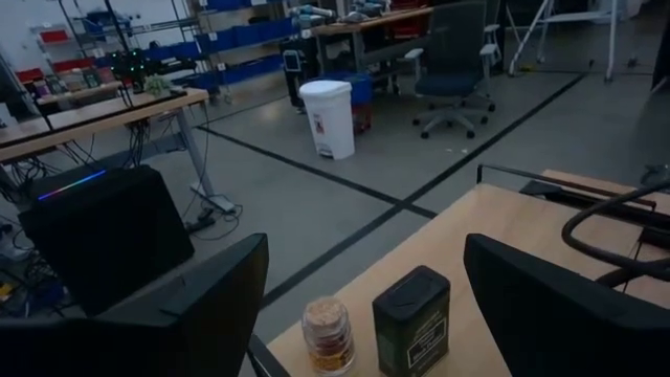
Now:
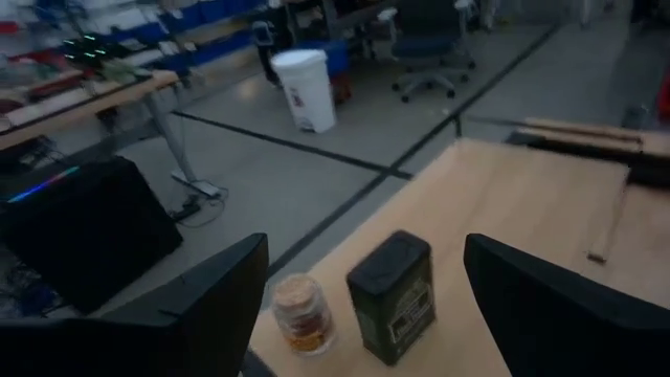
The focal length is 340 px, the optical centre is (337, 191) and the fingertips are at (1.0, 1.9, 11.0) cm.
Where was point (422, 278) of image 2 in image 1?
[440, 311]
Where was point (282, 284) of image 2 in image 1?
[313, 304]
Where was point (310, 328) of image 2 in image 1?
[334, 348]
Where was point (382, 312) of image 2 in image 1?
[403, 338]
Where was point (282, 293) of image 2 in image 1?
[313, 313]
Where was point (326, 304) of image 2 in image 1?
[349, 327]
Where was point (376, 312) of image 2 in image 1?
[397, 337]
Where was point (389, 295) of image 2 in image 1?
[412, 323]
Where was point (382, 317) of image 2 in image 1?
[402, 343]
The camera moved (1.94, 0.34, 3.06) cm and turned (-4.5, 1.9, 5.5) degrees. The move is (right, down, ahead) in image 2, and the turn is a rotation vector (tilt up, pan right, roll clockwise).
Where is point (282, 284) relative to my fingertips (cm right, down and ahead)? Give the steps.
Same point in image 1: (313, 304)
Lens distortion: small
Without the rotation = (313, 304) rotated by (4.5, -1.9, -5.5) degrees = (312, 278)
Shift in x = 312 - 282 = 30 px
Pixels from centre = 312 - 337 = -25 px
Depth = (focal length * move right - pixels from centre * move ahead) / shift = (340 * 1.94 - (-25) * 3.06) / 30 = (659.6 - (-76.5)) / 30 = 736.1 / 30 = 24.5 cm
Right of the camera = (x - centre x) * depth / focal length = (282 - 337) * 24.5 / 340 = -4.0 cm
Down from the camera = (y - centre y) * depth / focal length = (284 - 191) * 24.5 / 340 = 6.7 cm
From the fingertips = (right, down, depth) - fingertips = (-4.0, 6.7, 24.5) - (1.0, 1.9, 11.0) = (-5.0, 4.8, 13.5) cm
Would closing now pinch that exact spot? no
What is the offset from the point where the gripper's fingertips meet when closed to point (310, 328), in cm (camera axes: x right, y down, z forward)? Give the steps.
Same point in image 1: (334, 348)
Lens distortion: small
Without the rotation = (334, 348) rotated by (4.5, -1.9, -5.5) degrees = (336, 317)
Shift in x = 336 - 310 = 26 px
Pixels from centre = 336 - 337 = -1 px
Depth = (focal length * move right - pixels from centre * move ahead) / shift = (340 * 1.94 - (-1) * 3.06) / 26 = (659.6 - (-3.06)) / 26 = 662.66 / 26 = 25.5 cm
Right of the camera = (x - centre x) * depth / focal length = (310 - 337) * 25.5 / 340 = -2.0 cm
Down from the camera = (y - centre y) * depth / focal length = (328 - 191) * 25.5 / 340 = 10.3 cm
From the fingertips = (right, down, depth) - fingertips = (-2.0, 10.3, 25.5) - (1.0, 1.9, 11.0) = (-3.0, 8.4, 14.5) cm
Would closing now pinch that exact spot? no
